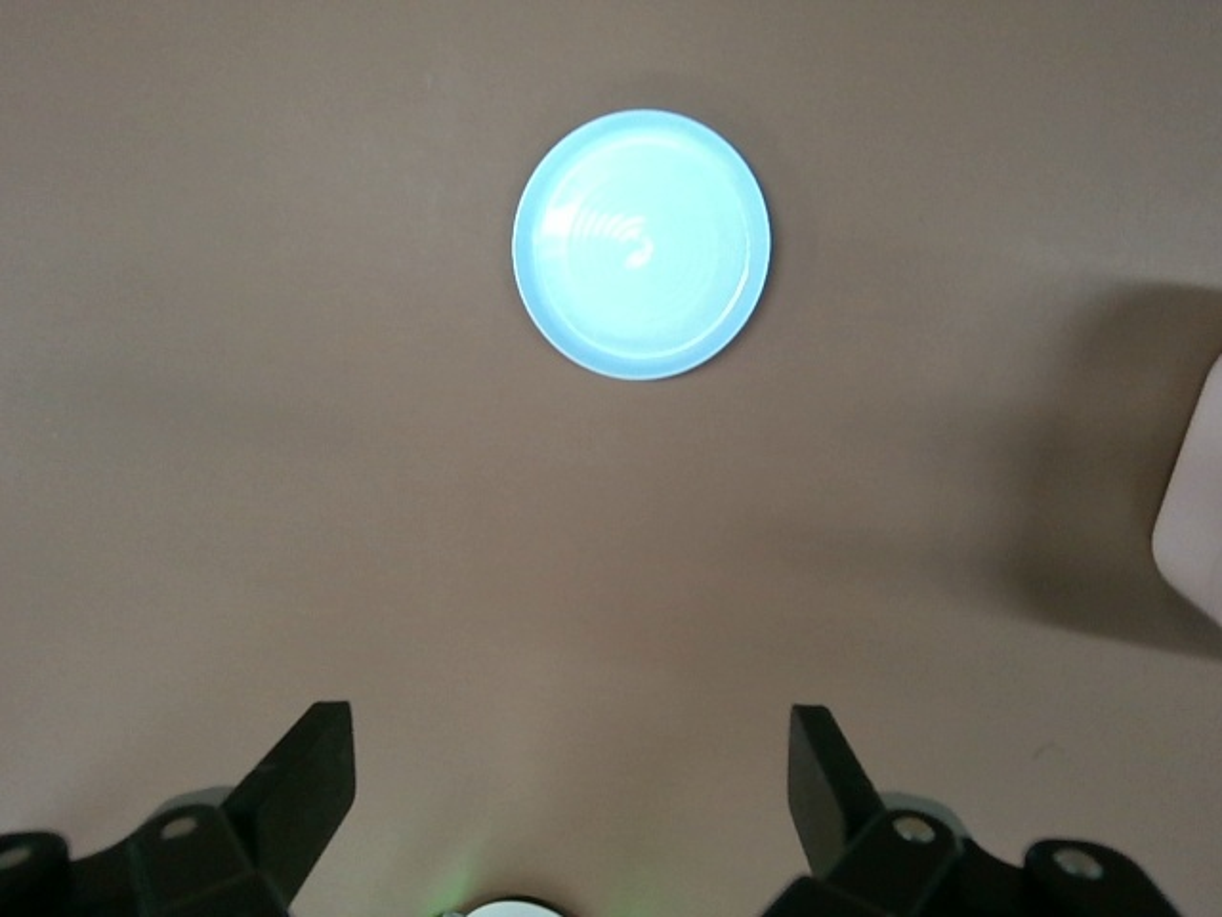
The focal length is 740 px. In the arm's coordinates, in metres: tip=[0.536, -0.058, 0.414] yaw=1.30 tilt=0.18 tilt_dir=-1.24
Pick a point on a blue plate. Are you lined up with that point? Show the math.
Blue plate: pixel (642, 239)
Where the gripper would land: (683, 444)
Error right in the picture ≈ -0.027 m
Error up in the picture ≈ 0.152 m
Picture right, in the arm's axes = (cos(yaw), sin(yaw)) = (cos(1.30), sin(1.30)) = (0.267, 0.964)
Picture up, in the arm's axes = (-sin(yaw), cos(yaw)) = (-0.964, 0.267)
Move = error right × picture right + error up × picture up = -0.027 × (0.267, 0.964) + 0.152 × (-0.964, 0.267) = (-0.154, 0.015) m
Goal = tip + move = (0.536, -0.058) + (-0.154, 0.015) = (0.382, -0.043) m
Distance to move = √((-0.154)² + 0.015²) = 0.155 m
Lined up (within 0.02 m)? 0.155 ≥ 0.02, so no
